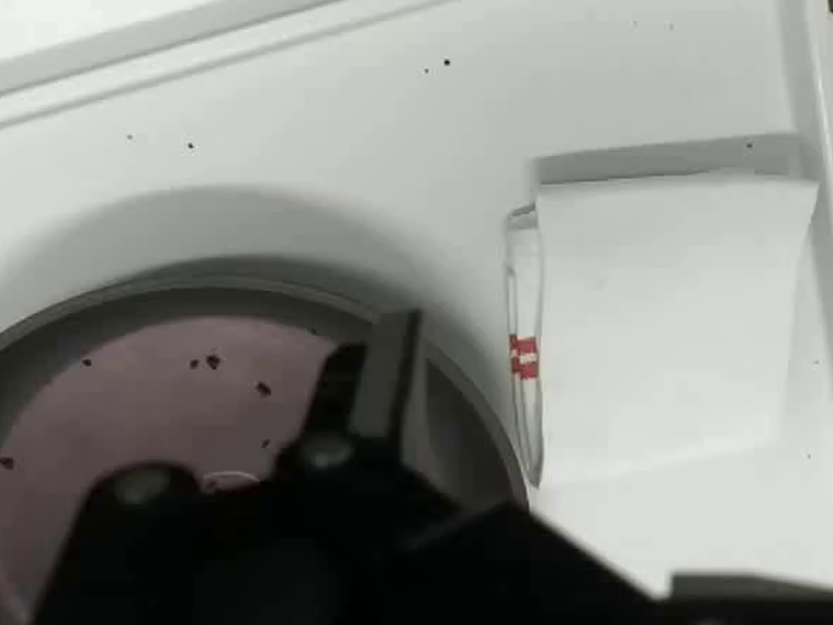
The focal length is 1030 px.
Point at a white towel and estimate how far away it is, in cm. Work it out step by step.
Position in the image: (659, 257)
Edges: (513, 338), (792, 317)
Apparent span = sqrt((792 - 513)^2 + (338 - 317)^2) = 280 px
True span ≈ 15.4 cm
Depth = focal length * true span / apparent span = 1030 * 15.4 / 280 = 56.6 cm
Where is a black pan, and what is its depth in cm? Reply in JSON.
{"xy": [160, 372], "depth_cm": 52.0}
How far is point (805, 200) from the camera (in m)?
0.53
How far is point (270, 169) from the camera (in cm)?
50.0
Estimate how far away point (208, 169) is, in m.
0.49
